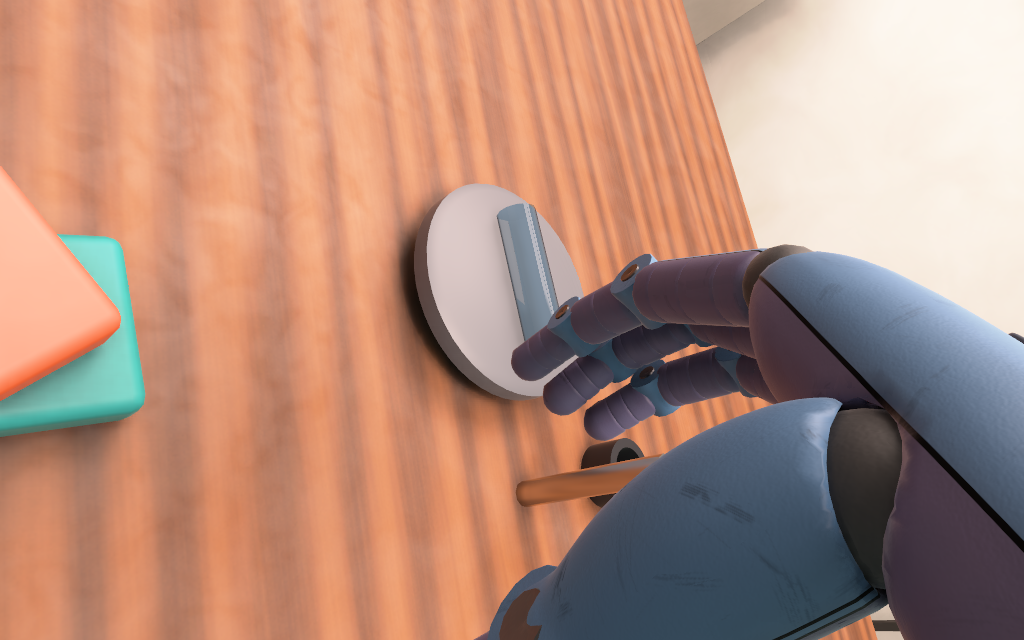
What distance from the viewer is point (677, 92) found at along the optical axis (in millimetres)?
1003

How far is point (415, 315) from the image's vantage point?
1.582 ft

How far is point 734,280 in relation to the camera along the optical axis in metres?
0.137

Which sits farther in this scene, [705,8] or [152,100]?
[705,8]

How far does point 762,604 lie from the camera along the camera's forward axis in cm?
8.0

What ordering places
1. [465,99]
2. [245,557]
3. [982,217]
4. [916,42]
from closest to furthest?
[245,557]
[465,99]
[982,217]
[916,42]

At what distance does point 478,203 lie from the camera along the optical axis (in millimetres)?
512

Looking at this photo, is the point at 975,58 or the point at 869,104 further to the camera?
the point at 869,104

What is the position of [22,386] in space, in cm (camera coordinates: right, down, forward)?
(-19.7, 2.7, 26.1)

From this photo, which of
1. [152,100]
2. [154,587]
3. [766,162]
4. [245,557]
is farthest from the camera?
[766,162]

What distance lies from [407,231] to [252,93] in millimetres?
142

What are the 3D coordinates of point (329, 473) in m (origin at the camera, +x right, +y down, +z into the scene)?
(-0.111, 0.094, 0.394)

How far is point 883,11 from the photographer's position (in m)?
2.655

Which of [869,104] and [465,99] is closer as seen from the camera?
[465,99]

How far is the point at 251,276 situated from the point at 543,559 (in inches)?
11.75

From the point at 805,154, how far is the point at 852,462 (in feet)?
10.263

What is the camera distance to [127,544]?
0.309 meters

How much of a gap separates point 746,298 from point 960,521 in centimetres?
7.3

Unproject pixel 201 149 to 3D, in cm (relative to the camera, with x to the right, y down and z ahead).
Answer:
(-19.2, -10.5, 39.9)

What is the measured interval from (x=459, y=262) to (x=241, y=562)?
24.0 centimetres

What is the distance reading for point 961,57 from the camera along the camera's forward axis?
246.5cm

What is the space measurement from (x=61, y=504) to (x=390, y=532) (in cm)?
18.1

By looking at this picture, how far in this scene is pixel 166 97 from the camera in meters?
0.393
